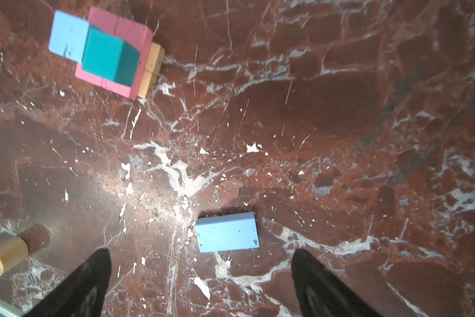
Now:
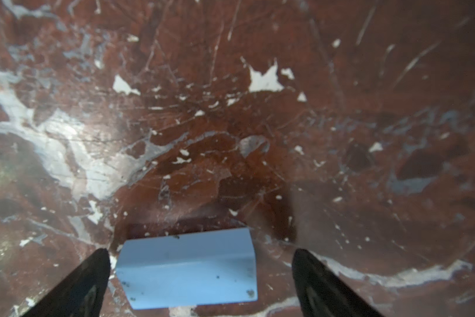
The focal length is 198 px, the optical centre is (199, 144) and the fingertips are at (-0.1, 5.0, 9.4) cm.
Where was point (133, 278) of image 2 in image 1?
[201, 231]
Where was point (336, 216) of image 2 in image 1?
[293, 206]
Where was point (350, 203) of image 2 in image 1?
[298, 199]
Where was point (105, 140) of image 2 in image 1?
[194, 170]
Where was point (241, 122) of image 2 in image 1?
[245, 163]
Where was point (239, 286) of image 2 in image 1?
[249, 237]
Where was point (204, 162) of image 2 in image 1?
[232, 179]
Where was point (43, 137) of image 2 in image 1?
[172, 170]
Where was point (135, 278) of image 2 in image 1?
[202, 231]
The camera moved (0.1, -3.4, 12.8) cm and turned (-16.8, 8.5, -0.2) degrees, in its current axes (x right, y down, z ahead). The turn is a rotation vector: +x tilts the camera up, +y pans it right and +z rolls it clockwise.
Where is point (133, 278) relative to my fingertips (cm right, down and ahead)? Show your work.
In image 1: (201, 231)
Lens distortion: small
With the camera's turn undone = (201, 231) rotated by (16.8, -8.5, 0.2) degrees = (172, 168)
Parallax in y = 168 - 278 = -110 px
Pixels from centre = 168 - 144 = 24 px
Depth = (focal length · move down - pixels from centre · move ahead) / parallax = (198 · (-3.4) - 24 · 12.8) / (-110) = (-673.2 - 307.2) / (-110) = -980.4 / (-110) = 8.9 cm
Right of the camera ≈ -2.9 cm
Down from the camera ≈ 5.6 cm
From the fingertips = (right, down, depth) - fingertips = (-2.9, 5.6, 8.9) - (-0.1, 5.0, 9.4) = (-2.8, 0.6, -0.5) cm
Between the fingers? maybe
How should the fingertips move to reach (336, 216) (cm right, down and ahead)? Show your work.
In image 1: (293, 206)
Lens distortion: small
With the camera's turn undone = (293, 206) rotated by (16.8, -8.5, 0.2) degrees = (256, 145)
Parallax in x = 256 - 336 = -80 px
Pixels from centre = 256 - 199 = 57 px
Depth = (focal length · move right - pixels from centre · move ahead) / parallax = (198 · 0.1 - 57 · 12.8) / (-80) = (19.8 - 729.6) / (-80) = -709.8 / (-80) = 8.9 cm
Right of the camera ≈ 6.2 cm
Down from the camera ≈ 3.0 cm
From the fingertips = (right, down, depth) - fingertips = (6.2, 3.0, 8.9) - (-0.1, 5.0, 9.4) = (6.3, -2.0, -0.5) cm
Between the fingers? no
